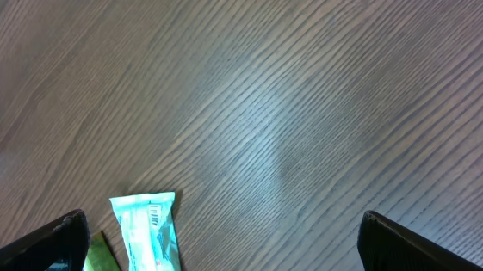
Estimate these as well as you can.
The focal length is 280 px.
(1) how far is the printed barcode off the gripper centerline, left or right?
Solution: 8.2 centimetres to the left.
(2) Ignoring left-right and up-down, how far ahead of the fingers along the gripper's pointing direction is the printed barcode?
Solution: 18.8 centimetres.
